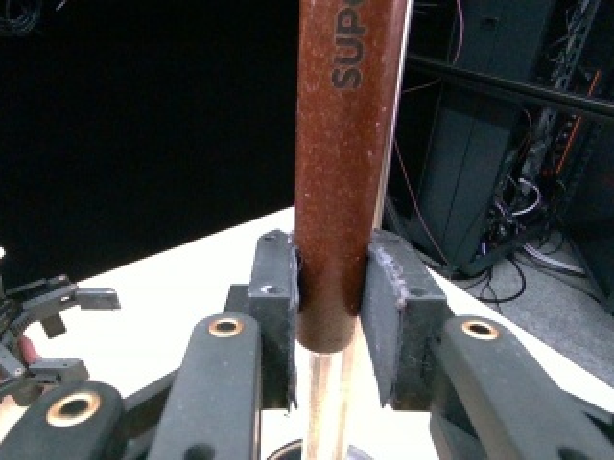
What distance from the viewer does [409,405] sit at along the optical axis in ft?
0.260

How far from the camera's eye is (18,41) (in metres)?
0.793

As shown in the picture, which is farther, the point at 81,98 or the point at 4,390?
the point at 81,98

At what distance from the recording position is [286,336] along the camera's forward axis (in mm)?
74

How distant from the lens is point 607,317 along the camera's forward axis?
1505 millimetres

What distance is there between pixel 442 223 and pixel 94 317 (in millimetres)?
1322

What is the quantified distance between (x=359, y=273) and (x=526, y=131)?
1583mm

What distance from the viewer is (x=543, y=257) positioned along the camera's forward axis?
1747 mm

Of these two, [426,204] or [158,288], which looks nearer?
[158,288]

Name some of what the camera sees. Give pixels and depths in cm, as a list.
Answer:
- handle [350, 144]: 7.8 cm

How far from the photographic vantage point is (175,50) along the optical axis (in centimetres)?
99.6

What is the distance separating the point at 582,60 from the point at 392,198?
851mm

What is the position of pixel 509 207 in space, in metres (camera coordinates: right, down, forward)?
(0.766, -0.084, 1.616)

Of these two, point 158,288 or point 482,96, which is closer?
point 158,288

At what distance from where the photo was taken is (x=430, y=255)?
166.9 centimetres

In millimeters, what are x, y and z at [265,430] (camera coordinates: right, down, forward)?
(-39, 189, 390)

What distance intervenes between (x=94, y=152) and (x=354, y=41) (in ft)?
3.460

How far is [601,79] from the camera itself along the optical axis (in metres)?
1.605
